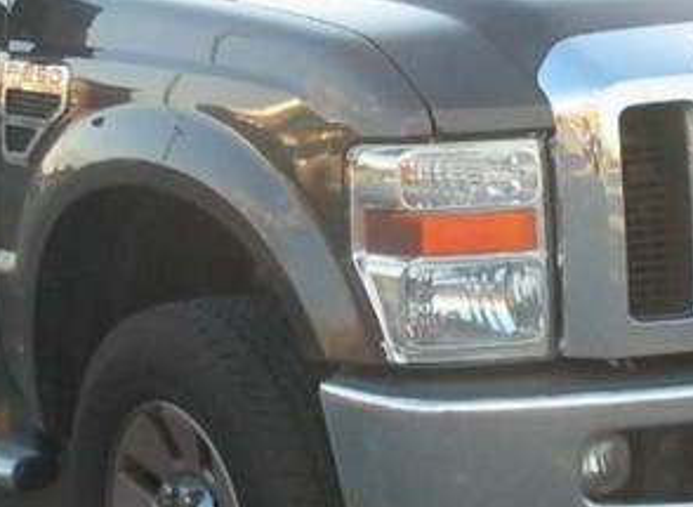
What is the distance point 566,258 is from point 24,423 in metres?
1.69

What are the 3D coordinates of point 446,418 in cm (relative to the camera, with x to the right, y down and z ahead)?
(16, 26, 323)

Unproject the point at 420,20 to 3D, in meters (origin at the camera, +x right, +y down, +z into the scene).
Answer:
(0.13, -0.40, 3.47)

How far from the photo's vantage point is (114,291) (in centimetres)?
430

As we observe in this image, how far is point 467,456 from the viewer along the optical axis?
3.24 m

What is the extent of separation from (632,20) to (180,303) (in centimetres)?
101

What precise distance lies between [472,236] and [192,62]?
727 millimetres

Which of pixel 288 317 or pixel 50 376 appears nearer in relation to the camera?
pixel 288 317

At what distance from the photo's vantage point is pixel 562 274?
329 centimetres

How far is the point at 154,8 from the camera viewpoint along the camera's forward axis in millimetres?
3883

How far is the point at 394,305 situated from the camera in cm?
331

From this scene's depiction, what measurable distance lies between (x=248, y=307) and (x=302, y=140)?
424mm

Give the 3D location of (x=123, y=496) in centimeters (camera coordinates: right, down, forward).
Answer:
(-44, 48, 399)

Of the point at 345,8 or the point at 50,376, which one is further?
the point at 50,376

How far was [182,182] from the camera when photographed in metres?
3.69

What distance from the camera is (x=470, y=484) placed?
10.6 feet

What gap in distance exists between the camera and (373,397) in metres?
3.30

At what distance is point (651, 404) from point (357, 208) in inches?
22.4

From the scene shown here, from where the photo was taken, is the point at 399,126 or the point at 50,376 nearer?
the point at 399,126

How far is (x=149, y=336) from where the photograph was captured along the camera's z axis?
12.3 ft

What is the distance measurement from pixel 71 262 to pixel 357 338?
1.05 m
